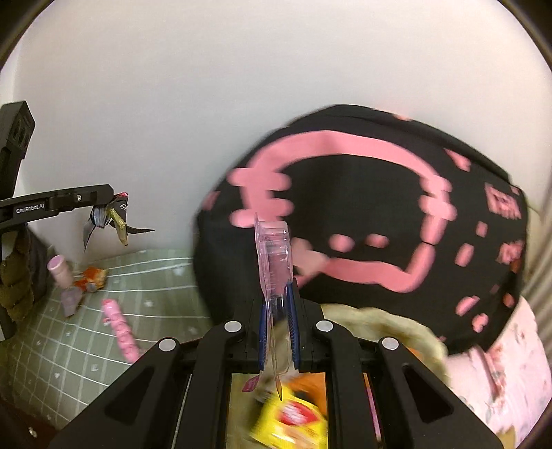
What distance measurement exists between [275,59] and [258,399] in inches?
15.29

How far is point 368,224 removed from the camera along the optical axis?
23.4 centimetres

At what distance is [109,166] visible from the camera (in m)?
0.265

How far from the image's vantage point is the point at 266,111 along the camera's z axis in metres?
0.261

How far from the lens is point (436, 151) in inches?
10.29

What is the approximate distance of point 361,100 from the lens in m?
0.258

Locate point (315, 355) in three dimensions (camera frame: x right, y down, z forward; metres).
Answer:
(0.014, 0.044, 0.066)

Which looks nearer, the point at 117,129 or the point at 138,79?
the point at 138,79

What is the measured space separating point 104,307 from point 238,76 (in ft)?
1.438

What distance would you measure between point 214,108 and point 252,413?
35.7cm

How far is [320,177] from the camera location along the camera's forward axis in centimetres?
25.0

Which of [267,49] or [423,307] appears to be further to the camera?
[423,307]

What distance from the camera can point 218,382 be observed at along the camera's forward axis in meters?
0.049

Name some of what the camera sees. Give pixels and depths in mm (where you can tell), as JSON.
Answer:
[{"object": "green checked cloth", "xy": [155, 294], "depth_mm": 324}, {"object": "clear pink plastic blister pack", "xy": [274, 256]}, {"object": "small greyish packet", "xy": [71, 301]}, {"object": "pink bottle", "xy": [60, 271]}, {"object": "pink wrapper", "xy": [121, 332], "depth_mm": 253}, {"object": "orange wrapper", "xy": [93, 276]}]

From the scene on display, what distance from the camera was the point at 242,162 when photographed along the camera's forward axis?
25.7cm

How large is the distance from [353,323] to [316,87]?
30.3 cm

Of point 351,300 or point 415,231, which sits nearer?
point 415,231

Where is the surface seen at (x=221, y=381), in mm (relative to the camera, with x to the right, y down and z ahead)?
(-16, 44, 50)
